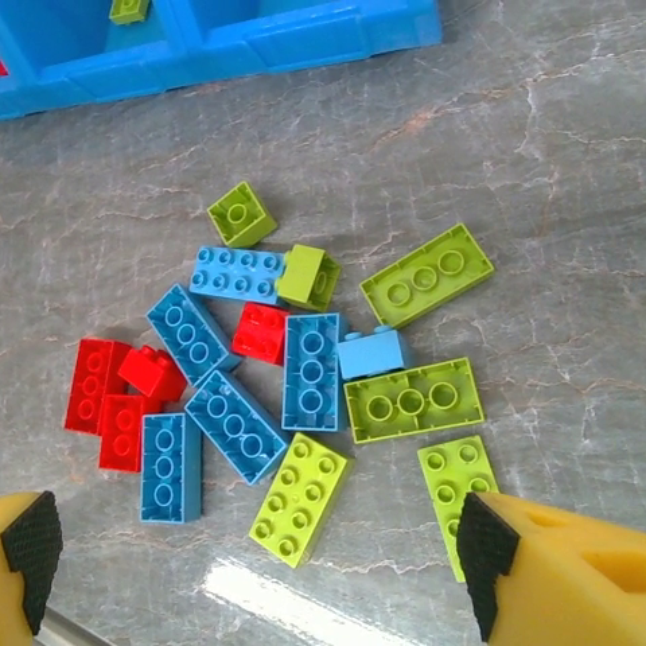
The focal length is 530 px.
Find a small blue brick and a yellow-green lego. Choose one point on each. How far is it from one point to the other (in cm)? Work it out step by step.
Small blue brick: pixel (240, 427), depth ~ 31.2 cm
Yellow-green lego: pixel (311, 474), depth ~ 28.0 cm
Offset in the image plane ~ 4.3 cm
Depth offset = 31.2 - 28.0 = 3.2 cm
Distance = sqrt(offset in the image plane**2 + depth offset**2) = sqrt(4.3**2 + 3.2**2) = 5.4 cm
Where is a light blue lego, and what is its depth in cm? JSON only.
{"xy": [189, 330], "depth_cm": 33.7}
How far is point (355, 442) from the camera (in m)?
0.269
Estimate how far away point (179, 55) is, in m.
0.344
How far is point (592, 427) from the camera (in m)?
0.245
